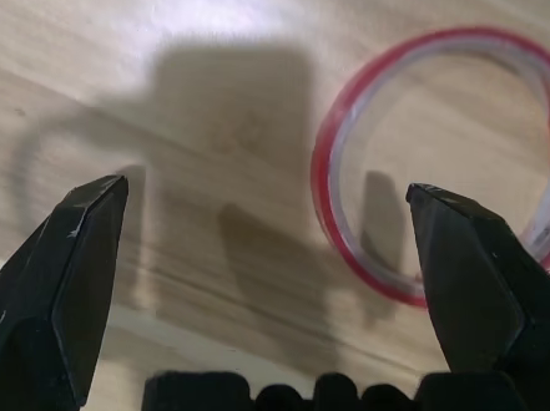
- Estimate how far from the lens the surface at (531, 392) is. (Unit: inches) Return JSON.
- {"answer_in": 3.4}
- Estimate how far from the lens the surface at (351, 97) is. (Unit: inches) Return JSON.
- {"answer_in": 6.3}
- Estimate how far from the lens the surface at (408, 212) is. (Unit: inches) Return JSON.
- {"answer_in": 6.8}
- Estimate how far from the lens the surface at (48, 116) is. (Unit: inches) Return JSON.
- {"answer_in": 5.7}
